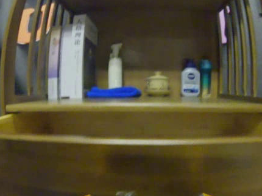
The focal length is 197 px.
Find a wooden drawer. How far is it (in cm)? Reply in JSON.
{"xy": [144, 168], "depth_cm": 14.6}
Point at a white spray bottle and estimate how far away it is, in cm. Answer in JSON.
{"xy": [115, 66], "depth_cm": 59.0}
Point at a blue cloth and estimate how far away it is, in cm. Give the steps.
Position in the image: (113, 92)
Edge pixels: (86, 93), (141, 93)
Apparent span = 141 - 86 = 55 px
True span ~ 14.8 cm
Distance from the camera = focal length * true span / apparent span = 197 * 14.8 / 55 = 53.0 cm
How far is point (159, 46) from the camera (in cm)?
62.1
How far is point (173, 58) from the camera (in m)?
0.63
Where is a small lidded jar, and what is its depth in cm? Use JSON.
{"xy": [157, 83], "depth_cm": 57.2}
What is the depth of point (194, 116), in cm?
35.7
